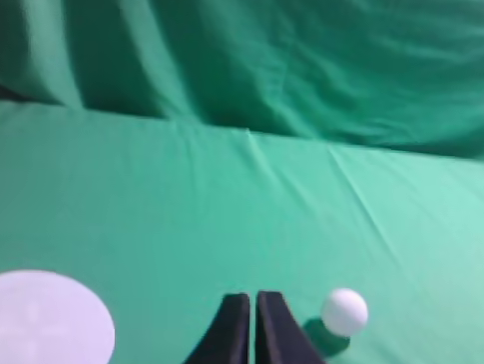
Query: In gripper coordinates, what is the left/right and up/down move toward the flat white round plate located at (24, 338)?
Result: The sideways and vertical offset from the gripper's axis to the flat white round plate located at (24, 338) is 0.161 m left and 0.144 m down.
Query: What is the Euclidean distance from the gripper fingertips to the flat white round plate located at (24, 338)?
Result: The fingertips are 0.287 m from the flat white round plate.
